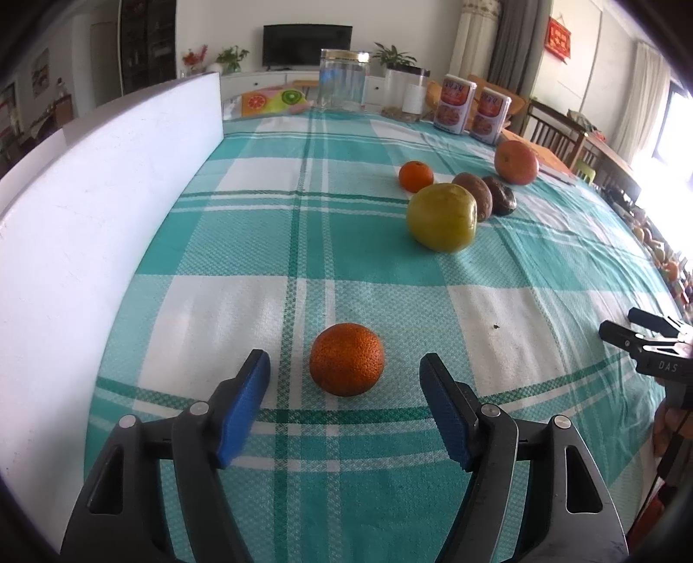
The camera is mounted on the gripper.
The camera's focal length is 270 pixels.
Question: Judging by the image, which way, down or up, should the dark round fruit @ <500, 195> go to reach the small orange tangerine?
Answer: down

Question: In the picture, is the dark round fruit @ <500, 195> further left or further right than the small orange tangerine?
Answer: right

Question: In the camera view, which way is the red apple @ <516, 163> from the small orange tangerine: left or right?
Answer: right

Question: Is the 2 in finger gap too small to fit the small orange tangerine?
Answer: no

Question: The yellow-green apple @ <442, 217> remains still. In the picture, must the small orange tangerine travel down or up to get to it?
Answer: up

